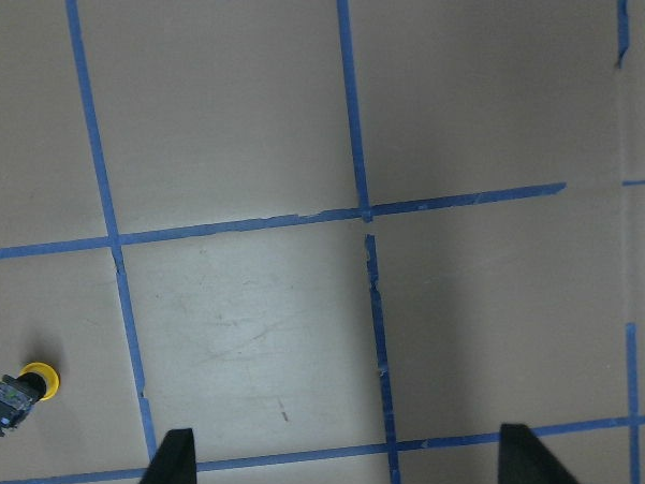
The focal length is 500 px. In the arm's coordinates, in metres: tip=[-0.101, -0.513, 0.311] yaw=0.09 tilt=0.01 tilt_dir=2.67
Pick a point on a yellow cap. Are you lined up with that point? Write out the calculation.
Yellow cap: pixel (49, 376)
Going straight down, the gripper lands at: (324, 284)
Offset right in the picture ≈ -0.270 m
Offset up in the picture ≈ -0.084 m
Picture right, in the arm's axes = (cos(yaw), sin(yaw)) = (cos(0.09), sin(0.09)) = (0.996, 0.090)
Picture up, in the arm's axes = (-sin(yaw), cos(yaw)) = (-0.090, 0.996)
Move = offset right * picture right + offset up * picture up = -0.270 * (0.996, 0.090) + (-0.084) * (-0.090, 0.996) = (-0.261, -0.108) m
Target = tip + move = (-0.101, -0.513) + (-0.261, -0.108) = (-0.362, -0.621) m
Length of the move = sqrt((-0.261)^2 + (-0.108)^2) = 0.282 m
Lined up (within 0.02 m)? 0.282 >= 0.02, so no
